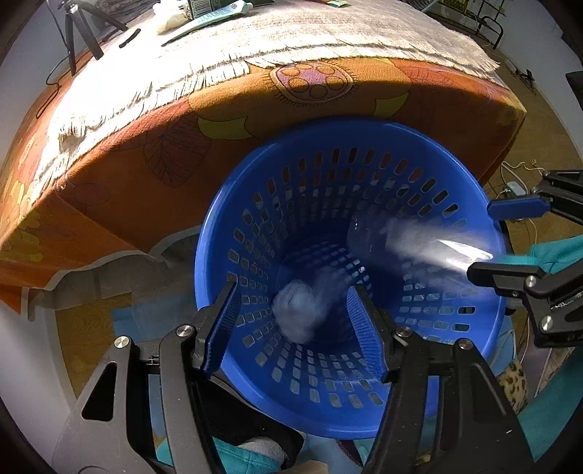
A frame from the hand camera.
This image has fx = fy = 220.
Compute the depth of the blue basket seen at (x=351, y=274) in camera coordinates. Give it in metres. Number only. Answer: 0.363
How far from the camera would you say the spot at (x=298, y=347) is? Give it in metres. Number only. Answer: 0.275
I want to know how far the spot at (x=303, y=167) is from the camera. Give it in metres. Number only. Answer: 0.200
